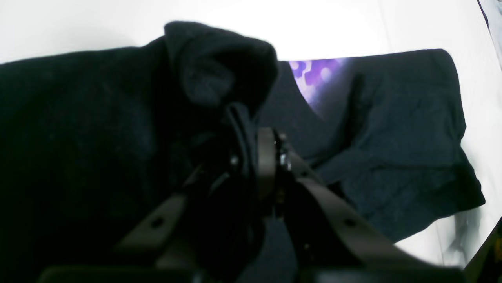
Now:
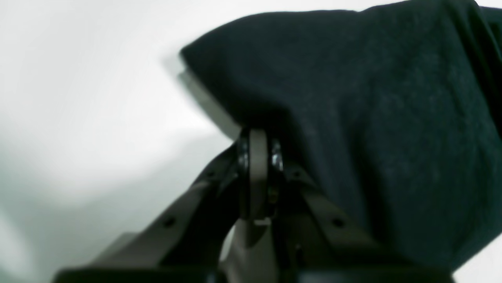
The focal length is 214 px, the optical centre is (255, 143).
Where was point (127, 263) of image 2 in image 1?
on the gripper
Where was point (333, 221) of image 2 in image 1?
on the gripper
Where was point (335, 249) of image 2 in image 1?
on the gripper
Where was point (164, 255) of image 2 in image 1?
on the gripper
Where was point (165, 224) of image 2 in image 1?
on the gripper
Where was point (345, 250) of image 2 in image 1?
on the gripper
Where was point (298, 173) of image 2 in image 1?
on the gripper
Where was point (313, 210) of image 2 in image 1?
on the gripper
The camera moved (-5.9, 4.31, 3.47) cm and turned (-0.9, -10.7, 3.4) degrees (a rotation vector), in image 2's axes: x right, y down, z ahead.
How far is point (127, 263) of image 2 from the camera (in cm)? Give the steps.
In image 1: it moves with the camera, so can't triangulate
Estimated depth ≈ 4.9 cm
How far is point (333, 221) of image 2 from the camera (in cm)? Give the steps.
In image 1: it moves with the camera, so can't triangulate
Estimated depth ≈ 6.4 cm
